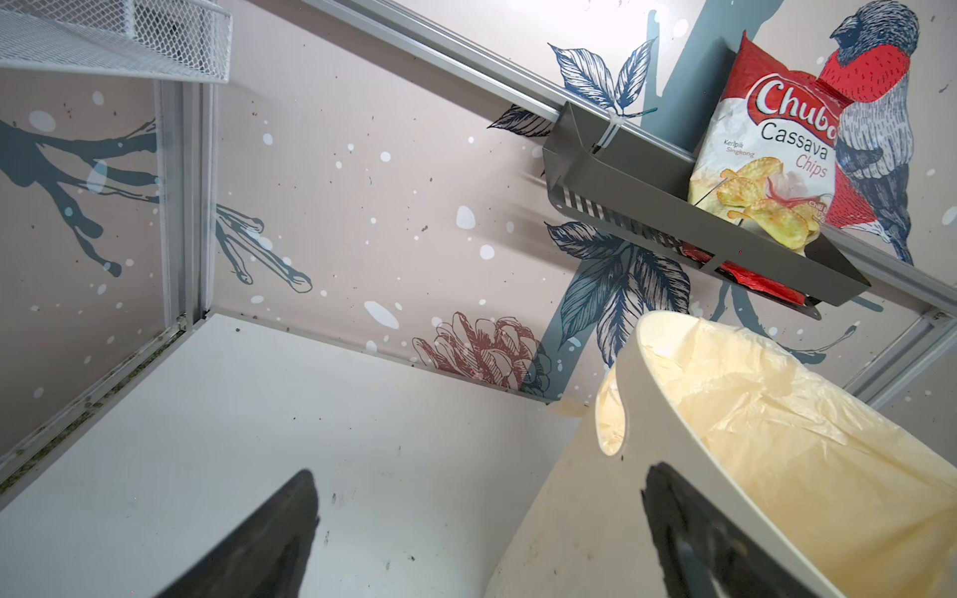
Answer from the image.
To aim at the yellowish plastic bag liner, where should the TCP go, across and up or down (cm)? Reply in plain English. 28.5 cm to the right and 15.1 cm down to line up with the yellowish plastic bag liner.
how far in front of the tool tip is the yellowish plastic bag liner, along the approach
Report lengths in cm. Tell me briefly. 9.9 cm in the pointing direction.
